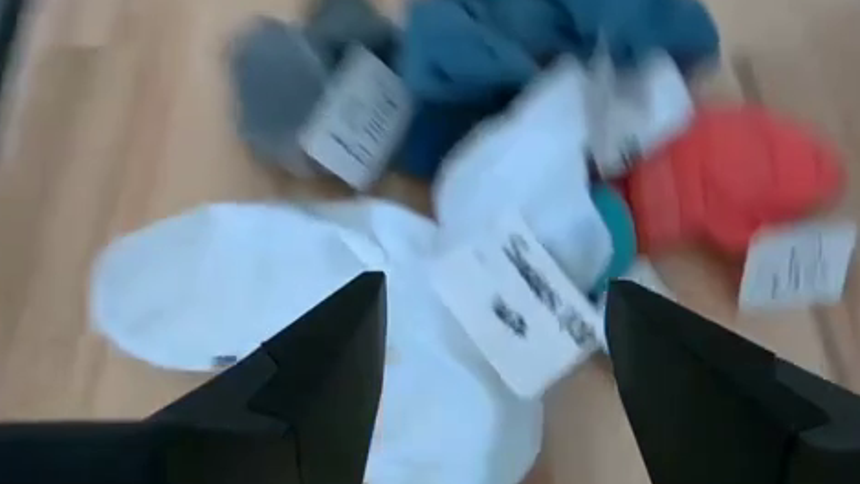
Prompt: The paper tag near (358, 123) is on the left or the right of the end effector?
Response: left

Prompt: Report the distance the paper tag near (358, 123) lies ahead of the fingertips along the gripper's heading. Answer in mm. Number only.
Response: 143

